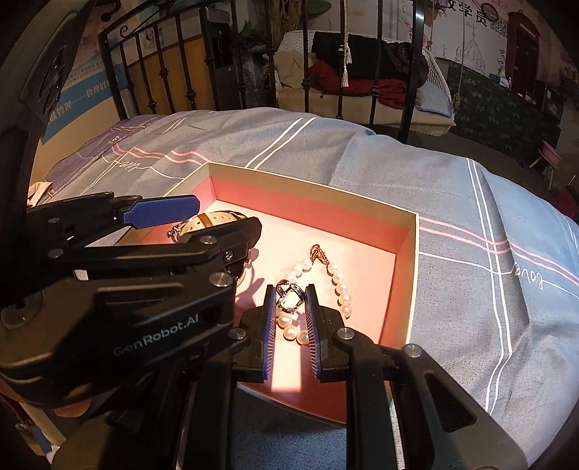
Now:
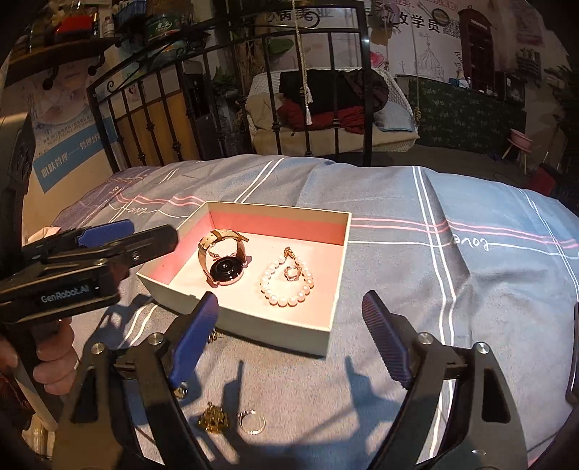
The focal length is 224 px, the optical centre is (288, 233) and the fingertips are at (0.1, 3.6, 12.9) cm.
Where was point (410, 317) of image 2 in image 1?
[464, 379]
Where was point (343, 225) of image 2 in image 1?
[403, 226]
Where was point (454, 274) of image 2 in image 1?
[513, 319]
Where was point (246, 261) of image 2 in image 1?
[250, 258]
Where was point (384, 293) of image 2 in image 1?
[439, 336]
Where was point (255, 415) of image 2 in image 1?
out of view
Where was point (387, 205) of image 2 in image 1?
[443, 202]
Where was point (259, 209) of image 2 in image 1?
[280, 182]
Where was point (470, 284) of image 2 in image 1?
[527, 335]
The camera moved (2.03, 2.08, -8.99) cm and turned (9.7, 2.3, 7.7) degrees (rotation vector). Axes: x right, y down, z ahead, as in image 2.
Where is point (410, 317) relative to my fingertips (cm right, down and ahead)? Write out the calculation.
Match in image 1: (464, 379)
Lens distortion: too large to triangulate
Depth: about 17.1 cm
Right of the camera: about 11.2 cm
Down from the camera: about 7.7 cm
Offset = (right, down, depth) - fingertips = (11.2, 7.7, 17.1) - (0.1, 3.6, 12.9) = (11.1, 4.1, 4.2) cm
If I closed now, would that point be between the fingertips? no
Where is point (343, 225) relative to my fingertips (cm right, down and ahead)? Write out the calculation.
Match in image 1: (403, 226)
Lens distortion: too large to triangulate
Depth: about 25.4 cm
Right of the camera = (x - centre x) * depth / focal length = (343 - 288) * 25.4 / 224 = 6.2 cm
Down from the camera = (y - centre y) * depth / focal length = (225 - 233) * 25.4 / 224 = -0.9 cm
Offset = (right, down, depth) - fingertips = (6.2, -0.9, 25.4) - (0.1, 3.6, 12.9) = (6.1, -4.5, 12.5) cm
If I closed now, would that point be between the fingertips? no
